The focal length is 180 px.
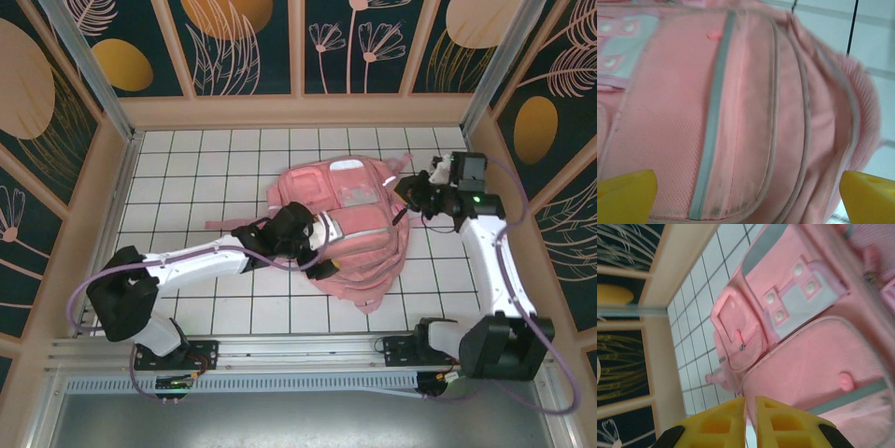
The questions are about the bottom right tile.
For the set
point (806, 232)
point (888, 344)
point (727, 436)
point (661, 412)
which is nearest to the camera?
point (727, 436)

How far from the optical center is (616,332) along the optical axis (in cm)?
79.9

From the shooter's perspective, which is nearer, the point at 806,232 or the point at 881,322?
the point at 881,322

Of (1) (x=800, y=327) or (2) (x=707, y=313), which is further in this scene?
(2) (x=707, y=313)

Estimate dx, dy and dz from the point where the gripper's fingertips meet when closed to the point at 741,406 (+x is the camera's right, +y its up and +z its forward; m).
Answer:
(-0.004, 0.005, -0.014)

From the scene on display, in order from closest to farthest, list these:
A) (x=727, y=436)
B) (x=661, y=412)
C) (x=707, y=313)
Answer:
1. (x=727, y=436)
2. (x=707, y=313)
3. (x=661, y=412)

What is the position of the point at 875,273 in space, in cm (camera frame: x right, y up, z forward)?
(13.4, 6.7, 18.9)

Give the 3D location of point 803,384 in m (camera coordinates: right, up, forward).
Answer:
(0.078, -0.062, 0.247)

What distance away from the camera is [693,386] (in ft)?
2.304

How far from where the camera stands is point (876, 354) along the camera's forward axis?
18.0 centimetres

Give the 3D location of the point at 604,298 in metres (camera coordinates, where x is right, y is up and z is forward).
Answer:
(-0.580, 0.161, 0.745)

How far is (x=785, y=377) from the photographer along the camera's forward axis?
27.1 centimetres

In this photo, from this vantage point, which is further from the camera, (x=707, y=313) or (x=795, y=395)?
(x=707, y=313)

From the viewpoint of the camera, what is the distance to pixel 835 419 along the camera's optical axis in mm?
199

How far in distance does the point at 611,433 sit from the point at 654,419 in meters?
0.148

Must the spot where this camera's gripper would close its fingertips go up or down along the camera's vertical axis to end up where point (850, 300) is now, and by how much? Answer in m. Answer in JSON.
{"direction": "up", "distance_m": 0.077}

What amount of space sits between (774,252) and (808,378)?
0.632 feet

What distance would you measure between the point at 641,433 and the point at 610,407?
0.155 metres

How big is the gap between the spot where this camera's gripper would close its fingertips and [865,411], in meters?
0.149

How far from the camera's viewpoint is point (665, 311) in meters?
0.940

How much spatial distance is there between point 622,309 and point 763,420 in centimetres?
95.4

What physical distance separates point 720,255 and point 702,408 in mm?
512

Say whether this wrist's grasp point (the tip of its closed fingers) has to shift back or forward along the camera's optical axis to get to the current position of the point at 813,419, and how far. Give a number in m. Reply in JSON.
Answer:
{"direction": "back", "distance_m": 0.027}

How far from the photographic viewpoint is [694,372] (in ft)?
2.261

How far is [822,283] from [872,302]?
0.194 feet

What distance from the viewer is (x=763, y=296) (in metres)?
0.300

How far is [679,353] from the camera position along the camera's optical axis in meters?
0.791
